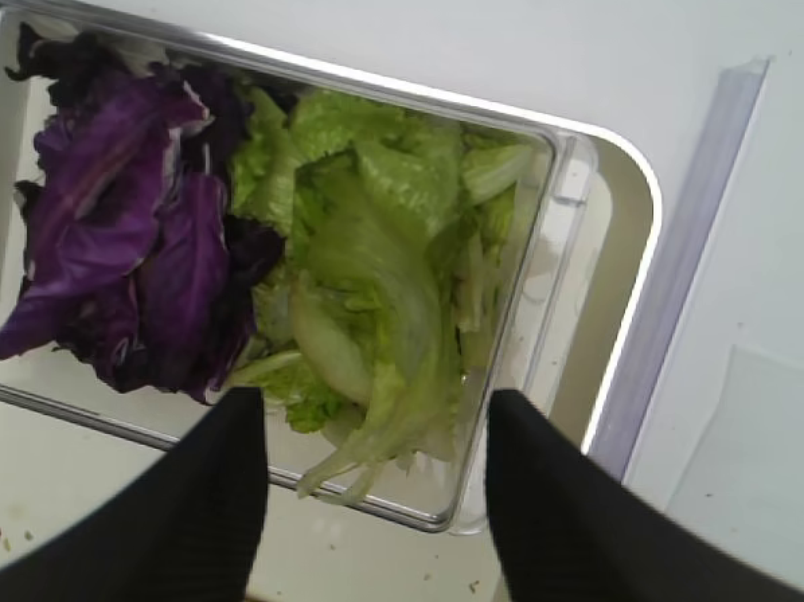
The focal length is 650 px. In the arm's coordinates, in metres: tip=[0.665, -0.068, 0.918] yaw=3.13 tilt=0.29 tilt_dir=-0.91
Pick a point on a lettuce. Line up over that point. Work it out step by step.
Lettuce: pixel (375, 253)
Spot straight below the gripper: (428, 315)
Offset right in the picture ≈ -0.016 m
Offset up in the picture ≈ 0.021 m
Picture right, in the arm's axes = (cos(yaw), sin(yaw)) = (cos(3.13), sin(3.13)) = (-1.000, 0.012)
Picture up, in the arm's axes = (-sin(yaw), cos(yaw)) = (-0.012, -1.000)
Move = offset right * picture right + offset up * picture up = -0.016 * (-1.000, 0.012) + 0.021 * (-0.012, -1.000) = (0.016, -0.021) m
Goal = tip + move = (0.665, -0.068) + (0.016, -0.021) = (0.681, -0.089) m
Distance to move = sqrt(0.016^2 + (-0.021)^2) = 0.026 m
Already lined up (within 0.02 m)? 0.026 >= 0.02, so no
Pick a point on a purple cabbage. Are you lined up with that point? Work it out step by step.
Purple cabbage: pixel (120, 253)
Spot straight below the gripper: (428, 315)
Offset right in the picture ≈ -0.112 m
Offset up in the picture ≈ 0.016 m
Picture right, in the arm's axes = (cos(yaw), sin(yaw)) = (cos(3.13), sin(3.13)) = (-1.000, 0.012)
Picture up, in the arm's axes = (-sin(yaw), cos(yaw)) = (-0.012, -1.000)
Move = offset right * picture right + offset up * picture up = -0.112 * (-1.000, 0.012) + 0.016 * (-0.012, -1.000) = (0.112, -0.017) m
Goal = tip + move = (0.665, -0.068) + (0.112, -0.017) = (0.777, -0.085) m
Distance to move = sqrt(0.112^2 + (-0.017)^2) = 0.113 m
Lined up (within 0.02 m)? 0.113 >= 0.02, so no
